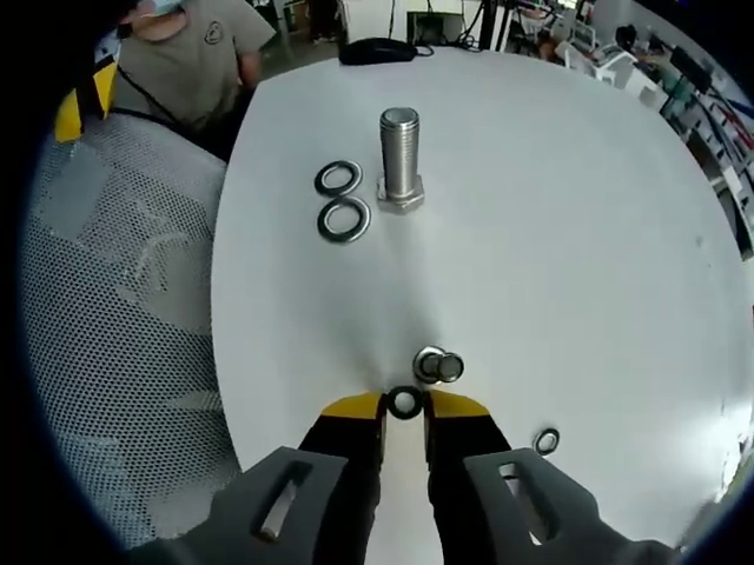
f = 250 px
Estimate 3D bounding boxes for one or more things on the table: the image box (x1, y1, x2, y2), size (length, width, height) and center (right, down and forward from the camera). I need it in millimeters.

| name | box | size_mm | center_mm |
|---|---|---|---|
| silver metal bolt | [377, 107, 424, 214] | [29, 23, 68] | [12, -63, 130] |

